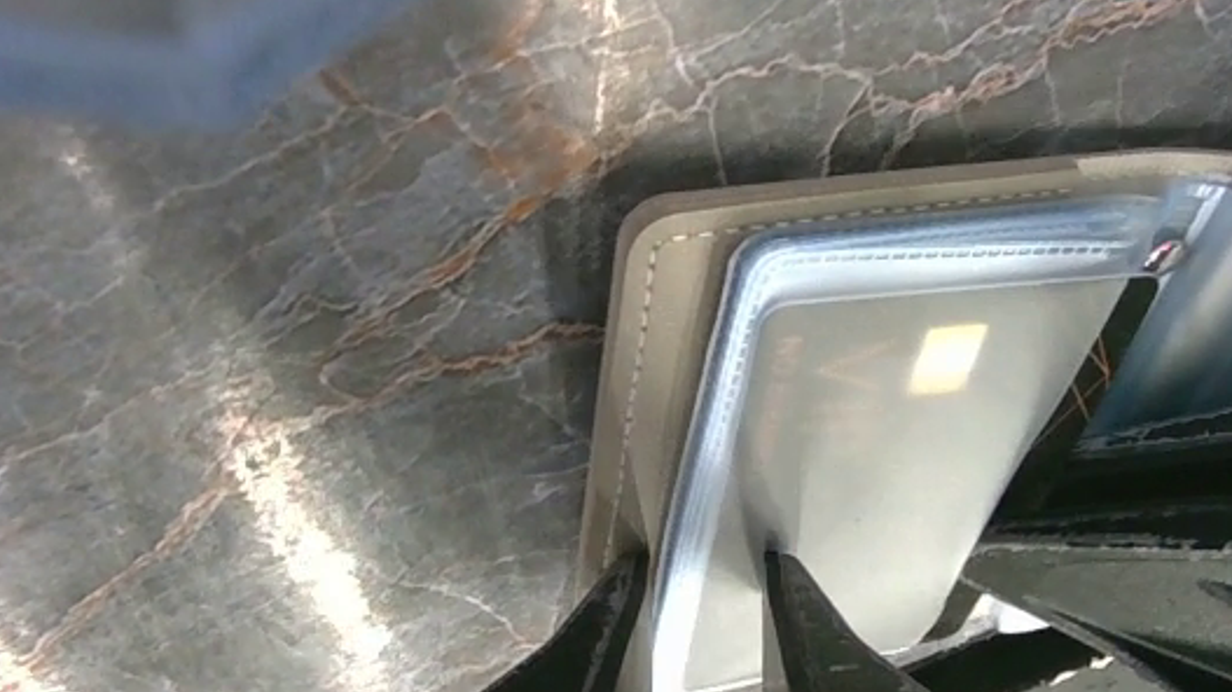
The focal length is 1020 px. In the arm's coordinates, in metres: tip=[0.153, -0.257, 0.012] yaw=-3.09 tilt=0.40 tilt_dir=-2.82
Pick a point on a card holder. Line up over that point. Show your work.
Card holder: at (637, 354)
Spot straight below the gripper: (706, 575)
Gap right in the picture ≈ -0.008 m
Gap up in the picture ≈ 0.042 m
Picture right, in the arm's axes = (cos(yaw), sin(yaw)) = (cos(-3.09), sin(-3.09)) = (-0.999, -0.052)
Picture up, in the arm's axes = (-sin(yaw), cos(yaw)) = (0.052, -0.999)
Move = gap right × picture right + gap up × picture up = -0.008 × (-0.999, -0.052) + 0.042 × (0.052, -0.999) = (0.010, -0.042) m
Target = tip + move = (0.153, -0.257) + (0.010, -0.042) = (0.163, -0.299) m
Distance to move = √(0.010² + (-0.042)²) = 0.043 m
Lined up before the move (within 0.02 m)? 0.043 ≥ 0.02, so no
